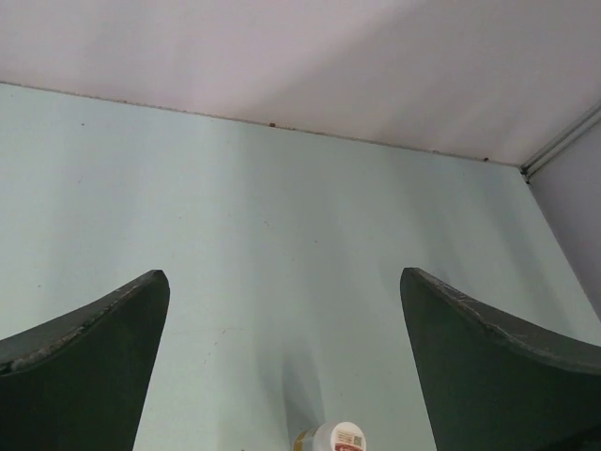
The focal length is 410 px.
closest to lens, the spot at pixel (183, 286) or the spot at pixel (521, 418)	The spot at pixel (521, 418)
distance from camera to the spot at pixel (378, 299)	642 millimeters
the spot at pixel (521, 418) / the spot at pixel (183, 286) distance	509 millimeters
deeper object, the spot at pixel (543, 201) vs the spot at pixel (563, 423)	The spot at pixel (543, 201)
